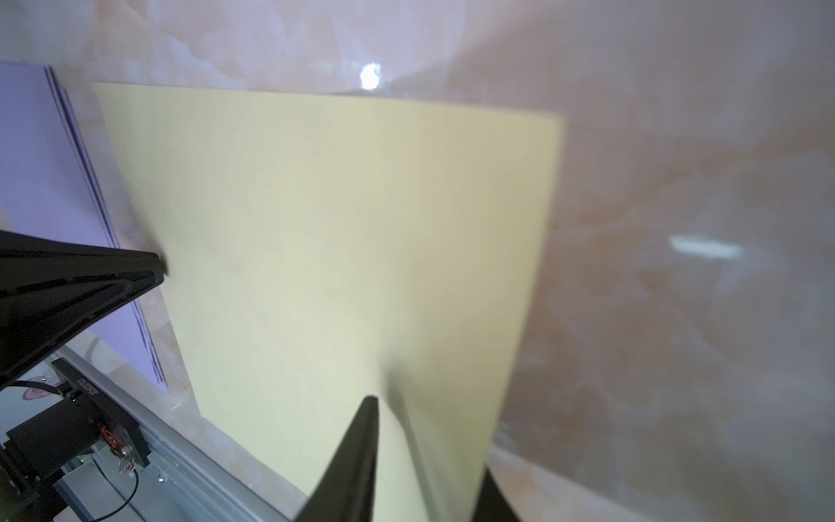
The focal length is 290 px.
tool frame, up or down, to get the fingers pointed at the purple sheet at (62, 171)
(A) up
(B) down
A
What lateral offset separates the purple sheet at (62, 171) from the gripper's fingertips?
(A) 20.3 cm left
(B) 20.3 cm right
A
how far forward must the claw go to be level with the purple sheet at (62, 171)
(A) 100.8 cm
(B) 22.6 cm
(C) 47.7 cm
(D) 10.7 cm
D
